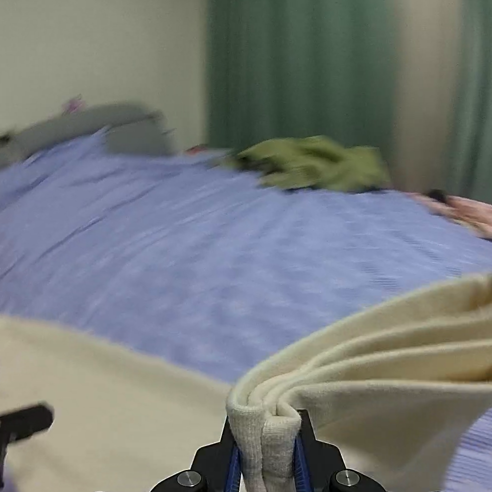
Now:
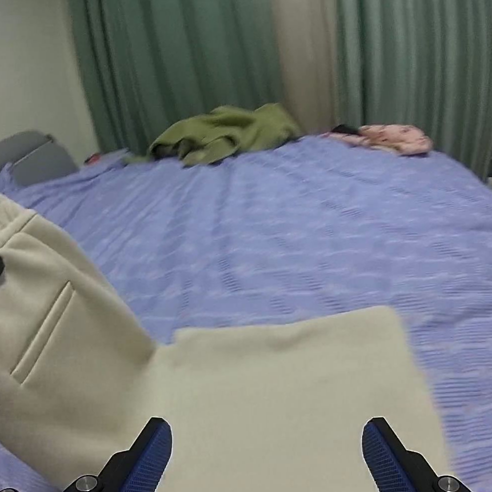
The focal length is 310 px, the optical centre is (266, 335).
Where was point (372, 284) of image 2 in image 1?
hidden
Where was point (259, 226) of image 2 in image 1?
[280, 266]
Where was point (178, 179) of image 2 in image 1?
[243, 196]
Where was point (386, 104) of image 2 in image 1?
[490, 180]
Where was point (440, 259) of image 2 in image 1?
hidden
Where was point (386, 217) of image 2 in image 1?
hidden
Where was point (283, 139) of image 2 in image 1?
[365, 186]
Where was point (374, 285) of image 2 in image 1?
hidden
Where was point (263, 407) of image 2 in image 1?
[164, 447]
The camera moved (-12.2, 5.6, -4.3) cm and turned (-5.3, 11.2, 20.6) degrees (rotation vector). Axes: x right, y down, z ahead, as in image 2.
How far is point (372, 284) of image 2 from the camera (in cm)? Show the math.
Same point in image 1: hidden, so can't triangulate
Depth ~ 46.3 cm
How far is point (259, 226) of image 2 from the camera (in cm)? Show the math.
Same point in image 1: (280, 266)
Lens distortion: too large to triangulate
Depth ~ 58.5 cm
